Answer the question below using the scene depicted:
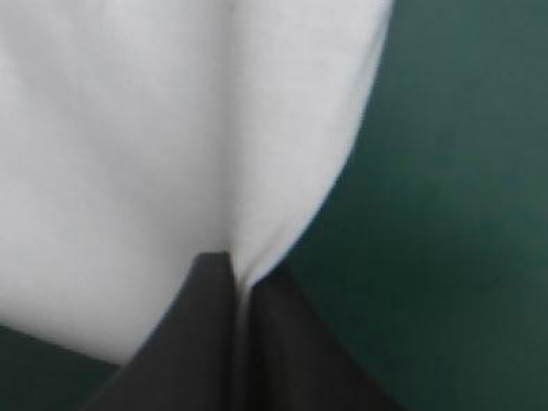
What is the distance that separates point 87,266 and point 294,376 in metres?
0.10

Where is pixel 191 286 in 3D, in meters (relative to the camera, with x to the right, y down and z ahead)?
(-0.012, 0.012, 0.105)

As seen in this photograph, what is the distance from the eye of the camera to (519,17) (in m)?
0.16

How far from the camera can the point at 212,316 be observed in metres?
0.10

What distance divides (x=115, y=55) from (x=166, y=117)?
0.80 inches

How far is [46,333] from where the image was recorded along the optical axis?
0.17 m

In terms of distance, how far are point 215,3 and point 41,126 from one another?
0.176 feet

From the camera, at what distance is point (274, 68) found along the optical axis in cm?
15.9

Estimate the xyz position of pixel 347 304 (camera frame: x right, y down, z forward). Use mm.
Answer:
(18, 24, 172)

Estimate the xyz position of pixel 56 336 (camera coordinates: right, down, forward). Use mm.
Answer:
(-54, 32, 172)

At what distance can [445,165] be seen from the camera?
165mm

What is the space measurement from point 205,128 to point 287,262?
3.8 cm

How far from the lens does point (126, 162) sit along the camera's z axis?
0.17 m

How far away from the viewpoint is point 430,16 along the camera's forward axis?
159 mm

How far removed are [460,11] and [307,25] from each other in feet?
0.12

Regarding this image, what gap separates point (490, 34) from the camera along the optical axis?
160 mm

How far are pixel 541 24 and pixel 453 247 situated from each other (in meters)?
0.06

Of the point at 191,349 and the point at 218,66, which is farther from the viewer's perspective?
the point at 218,66

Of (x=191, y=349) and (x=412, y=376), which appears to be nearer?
(x=191, y=349)

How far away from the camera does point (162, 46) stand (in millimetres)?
164

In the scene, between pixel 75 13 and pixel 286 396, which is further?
pixel 75 13
